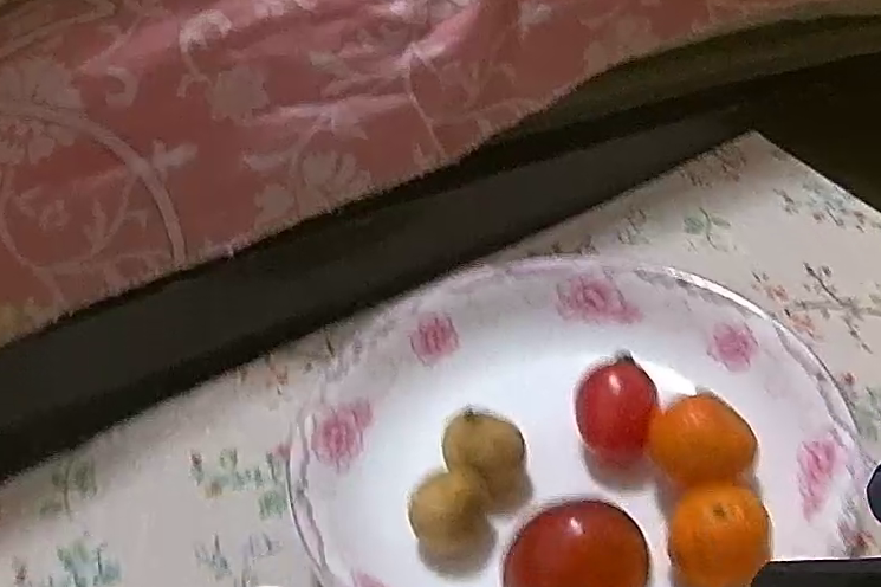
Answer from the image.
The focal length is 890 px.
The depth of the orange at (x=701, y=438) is 27 cm.
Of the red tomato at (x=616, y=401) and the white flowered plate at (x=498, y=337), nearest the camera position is the red tomato.
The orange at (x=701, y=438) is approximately 3 cm in width.
